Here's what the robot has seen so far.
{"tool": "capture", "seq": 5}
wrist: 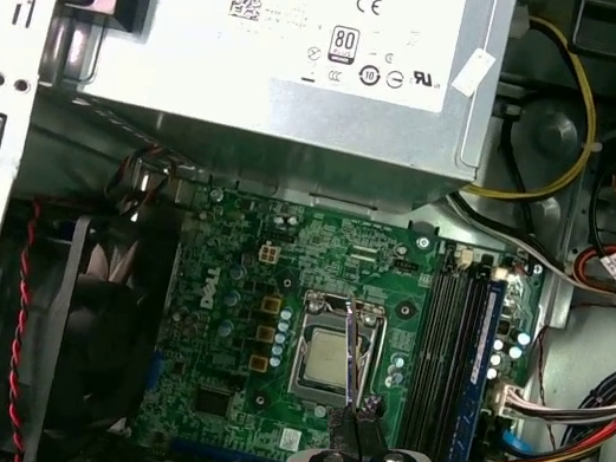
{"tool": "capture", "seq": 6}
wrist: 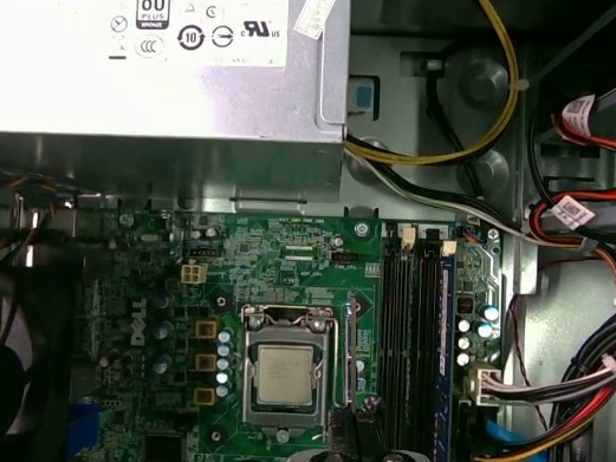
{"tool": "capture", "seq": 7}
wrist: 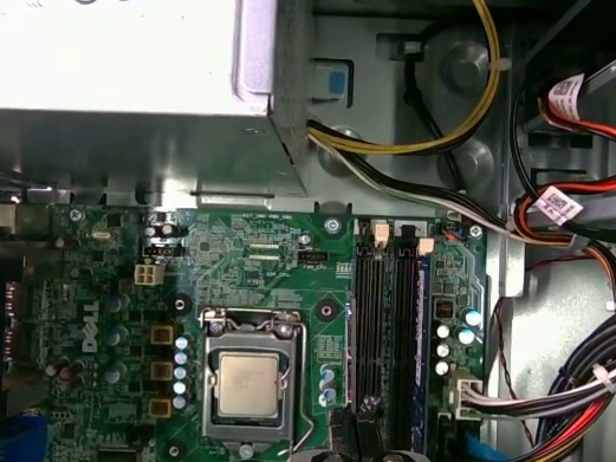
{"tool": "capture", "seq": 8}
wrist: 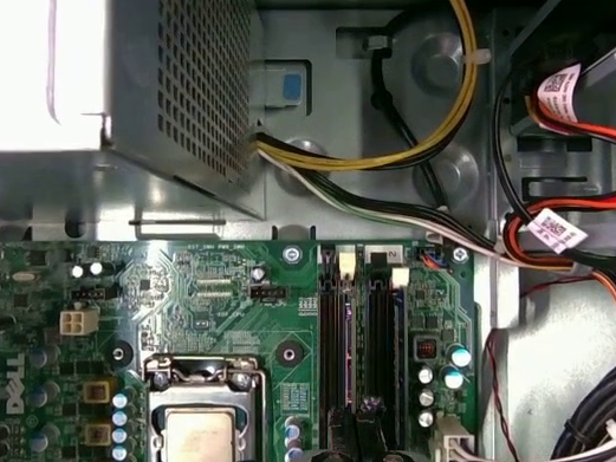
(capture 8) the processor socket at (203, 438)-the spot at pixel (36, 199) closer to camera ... spot at pixel (36, 199)
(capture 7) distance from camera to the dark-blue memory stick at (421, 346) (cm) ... 21.1
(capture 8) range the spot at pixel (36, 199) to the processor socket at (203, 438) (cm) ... 12.3
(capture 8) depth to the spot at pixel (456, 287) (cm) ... 20.1
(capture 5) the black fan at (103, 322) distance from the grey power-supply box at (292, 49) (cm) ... 12.6
